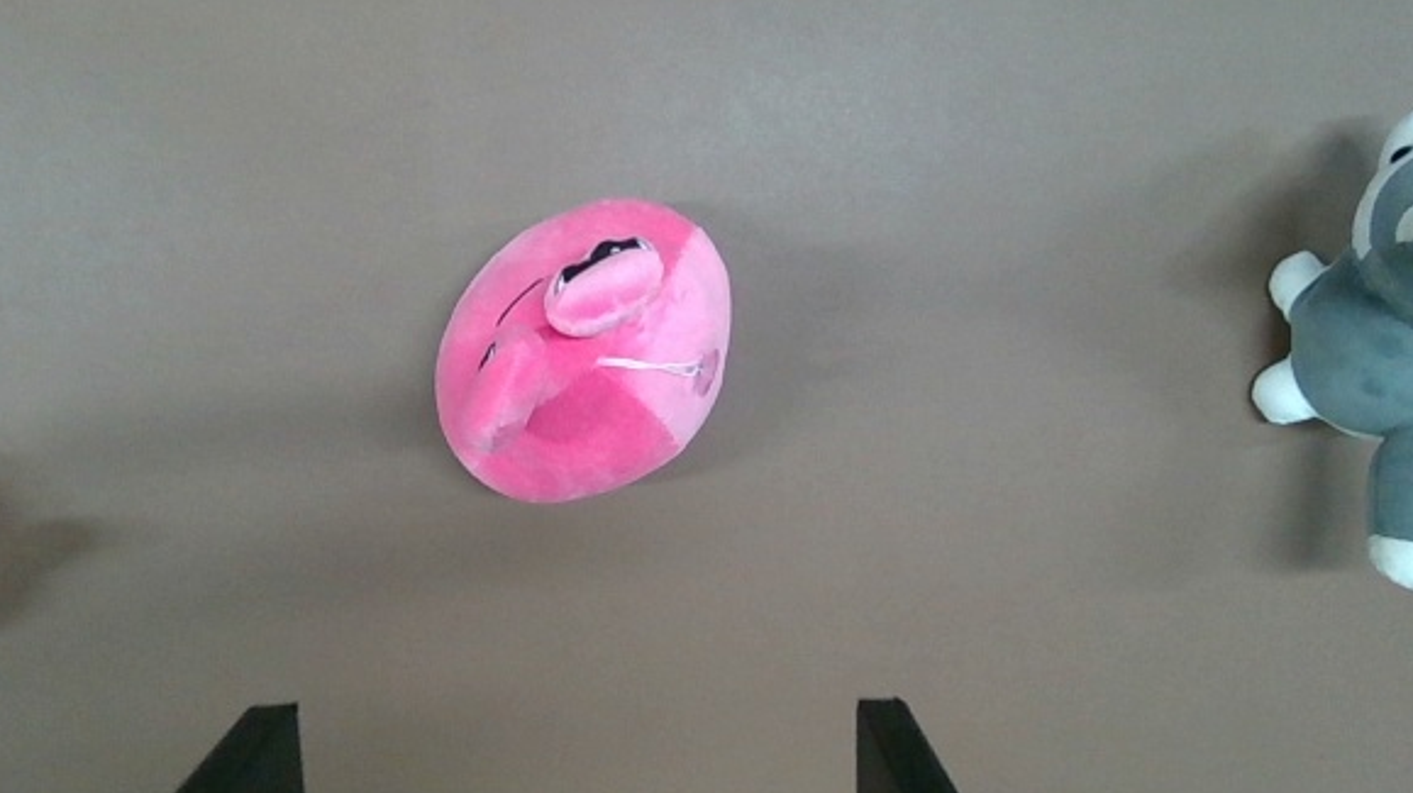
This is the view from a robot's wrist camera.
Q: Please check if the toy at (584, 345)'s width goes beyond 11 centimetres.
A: yes
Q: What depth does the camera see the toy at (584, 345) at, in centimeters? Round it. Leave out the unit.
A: 45
